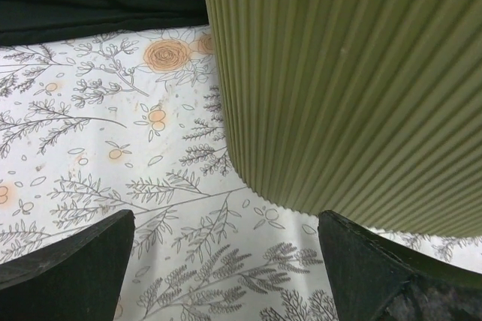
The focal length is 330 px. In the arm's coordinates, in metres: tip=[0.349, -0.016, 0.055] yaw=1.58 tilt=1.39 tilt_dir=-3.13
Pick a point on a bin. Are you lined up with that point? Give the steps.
Bin: pixel (386, 99)
Where the gripper would land if lowered straight down: (228, 251)
Error right in the image ≈ 0.057 m
Error up in the image ≈ 0.020 m
Image right, in the arm's axes = (cos(yaw), sin(yaw)) = (cos(1.58), sin(1.58)) = (-0.009, 1.000)
Image up, in the arm's axes = (-sin(yaw), cos(yaw)) = (-1.000, -0.009)
Move = error right * image right + error up * image up = 0.057 * (-0.009, 1.000) + 0.020 * (-1.000, -0.009) = (-0.021, 0.057) m
Goal = tip + move = (0.349, -0.016) + (-0.021, 0.057) = (0.328, 0.041) m
Length of the move = sqrt((-0.021)^2 + 0.057^2) = 0.061 m
Lined up (within 0.02 m)? 0.061 >= 0.02, so no
